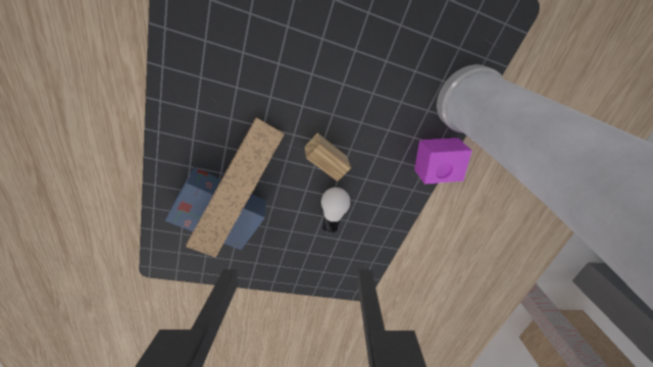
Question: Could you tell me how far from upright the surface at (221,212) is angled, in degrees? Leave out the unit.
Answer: 69

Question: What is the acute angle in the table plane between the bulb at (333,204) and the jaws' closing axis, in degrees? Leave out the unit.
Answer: 80

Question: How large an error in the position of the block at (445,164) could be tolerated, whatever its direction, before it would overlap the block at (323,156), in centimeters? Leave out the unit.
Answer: 11.1

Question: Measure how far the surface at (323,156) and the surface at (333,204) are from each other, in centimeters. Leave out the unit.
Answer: 7.9

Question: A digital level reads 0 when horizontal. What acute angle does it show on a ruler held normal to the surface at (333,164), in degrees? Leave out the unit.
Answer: 90

